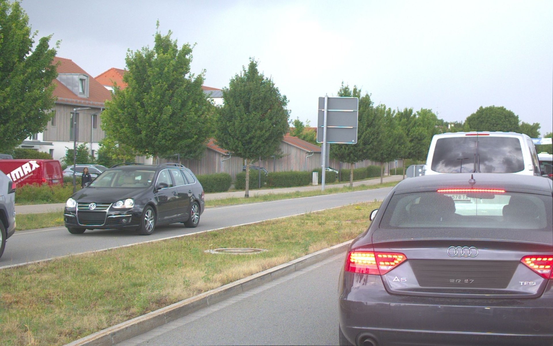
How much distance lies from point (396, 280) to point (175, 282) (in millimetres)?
5492

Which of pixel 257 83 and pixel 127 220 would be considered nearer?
pixel 127 220

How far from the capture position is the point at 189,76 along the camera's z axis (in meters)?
38.8

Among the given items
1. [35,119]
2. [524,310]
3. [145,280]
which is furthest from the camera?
[35,119]

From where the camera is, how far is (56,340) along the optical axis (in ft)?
25.9

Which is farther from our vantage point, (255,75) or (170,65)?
(255,75)

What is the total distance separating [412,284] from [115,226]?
45.5ft

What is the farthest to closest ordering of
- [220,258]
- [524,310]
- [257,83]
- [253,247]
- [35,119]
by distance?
[257,83] > [35,119] > [253,247] > [220,258] > [524,310]

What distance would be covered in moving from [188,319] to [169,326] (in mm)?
425

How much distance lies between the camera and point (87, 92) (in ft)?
255

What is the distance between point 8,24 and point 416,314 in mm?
23271

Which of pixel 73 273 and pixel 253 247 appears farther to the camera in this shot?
pixel 253 247

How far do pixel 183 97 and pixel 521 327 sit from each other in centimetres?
3274

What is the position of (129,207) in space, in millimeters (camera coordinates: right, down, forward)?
(-2873, 740, 19495)

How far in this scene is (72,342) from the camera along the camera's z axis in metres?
7.82

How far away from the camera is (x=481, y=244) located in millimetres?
6143

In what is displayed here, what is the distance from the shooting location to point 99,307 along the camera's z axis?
9.65m

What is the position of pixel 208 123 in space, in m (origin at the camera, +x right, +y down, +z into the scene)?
(-2.63, -1.80, 38.96)

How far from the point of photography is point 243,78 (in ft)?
165

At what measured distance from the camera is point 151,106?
38.8 meters

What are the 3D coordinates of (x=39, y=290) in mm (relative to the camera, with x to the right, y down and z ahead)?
(-2560, 1303, 10730)

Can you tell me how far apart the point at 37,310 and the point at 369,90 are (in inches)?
2539

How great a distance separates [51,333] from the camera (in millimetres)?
8138
